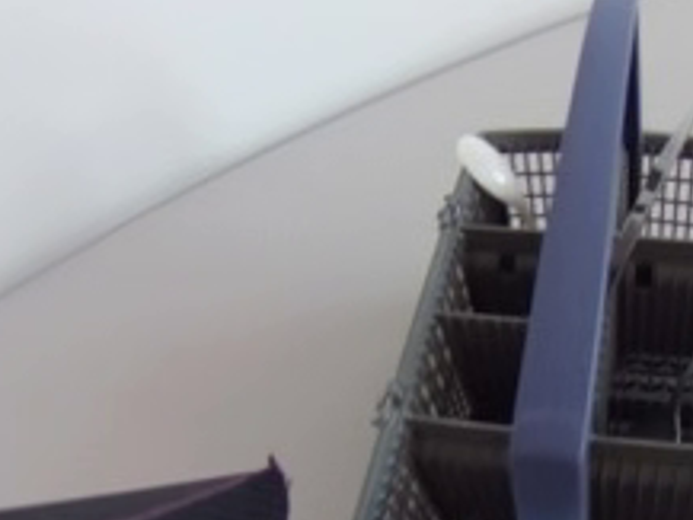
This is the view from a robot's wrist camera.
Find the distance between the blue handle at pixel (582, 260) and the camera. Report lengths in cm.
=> 17.0 centimetres.
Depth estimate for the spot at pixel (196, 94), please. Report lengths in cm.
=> 55.9 centimetres.
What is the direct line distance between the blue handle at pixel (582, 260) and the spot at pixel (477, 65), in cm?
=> 46.7 centimetres.
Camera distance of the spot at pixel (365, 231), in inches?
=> 19.8 inches.
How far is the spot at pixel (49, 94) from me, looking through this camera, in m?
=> 0.511 metres.
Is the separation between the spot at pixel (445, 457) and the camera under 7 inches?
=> No.
